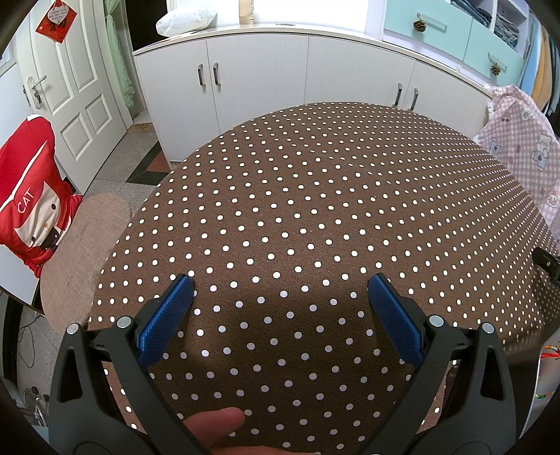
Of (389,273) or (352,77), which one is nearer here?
(389,273)

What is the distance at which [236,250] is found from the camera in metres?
0.12

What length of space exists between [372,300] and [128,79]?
2.32m

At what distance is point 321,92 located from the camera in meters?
0.69

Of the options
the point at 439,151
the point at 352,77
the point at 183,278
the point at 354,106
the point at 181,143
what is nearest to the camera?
the point at 183,278

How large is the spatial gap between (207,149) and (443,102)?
872 mm

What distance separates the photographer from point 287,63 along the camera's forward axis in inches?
24.44

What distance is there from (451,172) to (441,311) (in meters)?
0.15

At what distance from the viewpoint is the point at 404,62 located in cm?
50.9

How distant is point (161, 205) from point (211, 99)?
32.55 inches

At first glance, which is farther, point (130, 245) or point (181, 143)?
point (181, 143)

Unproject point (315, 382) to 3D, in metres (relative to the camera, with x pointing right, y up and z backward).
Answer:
(0.016, -0.079, -0.080)

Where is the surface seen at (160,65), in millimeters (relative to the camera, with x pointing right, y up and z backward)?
(-517, 642, -642)

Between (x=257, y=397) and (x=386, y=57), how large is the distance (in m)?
0.85

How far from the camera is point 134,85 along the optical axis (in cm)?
143.8

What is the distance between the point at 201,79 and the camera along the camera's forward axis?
2.273 ft

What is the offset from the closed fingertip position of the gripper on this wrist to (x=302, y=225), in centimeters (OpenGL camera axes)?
(1.3, 2.9, -0.2)

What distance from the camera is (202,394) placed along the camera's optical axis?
0.239 ft

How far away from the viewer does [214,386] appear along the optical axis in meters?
0.08

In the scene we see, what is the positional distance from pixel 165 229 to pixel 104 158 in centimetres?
188.1

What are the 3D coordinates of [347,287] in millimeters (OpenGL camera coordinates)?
(35, -39, -109)

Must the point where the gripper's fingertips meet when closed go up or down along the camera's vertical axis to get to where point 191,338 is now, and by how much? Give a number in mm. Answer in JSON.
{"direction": "down", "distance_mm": 27}

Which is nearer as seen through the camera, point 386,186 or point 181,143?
point 386,186

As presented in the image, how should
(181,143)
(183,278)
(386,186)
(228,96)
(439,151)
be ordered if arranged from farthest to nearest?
(181,143) > (228,96) > (439,151) > (386,186) > (183,278)

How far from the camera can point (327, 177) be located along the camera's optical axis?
0.16 meters

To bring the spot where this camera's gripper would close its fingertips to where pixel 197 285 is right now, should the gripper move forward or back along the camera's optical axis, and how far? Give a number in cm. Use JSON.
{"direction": "back", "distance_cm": 2.2}

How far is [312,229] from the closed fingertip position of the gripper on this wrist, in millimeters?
33
